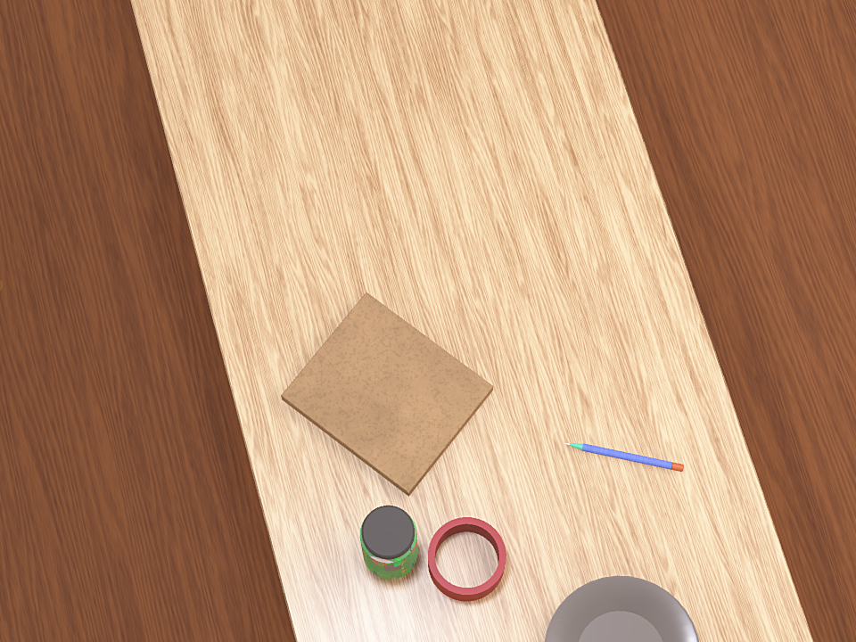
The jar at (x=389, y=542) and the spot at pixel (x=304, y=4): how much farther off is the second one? Roughly 1.2 ft
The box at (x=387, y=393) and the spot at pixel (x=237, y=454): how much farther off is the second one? Roughly 3.1 ft
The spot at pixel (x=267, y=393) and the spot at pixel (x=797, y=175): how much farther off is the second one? Roughly 3.5 ft
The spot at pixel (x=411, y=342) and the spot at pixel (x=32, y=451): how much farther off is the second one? Roughly 3.0 ft
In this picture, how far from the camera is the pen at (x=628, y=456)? Roughly 7.7 ft
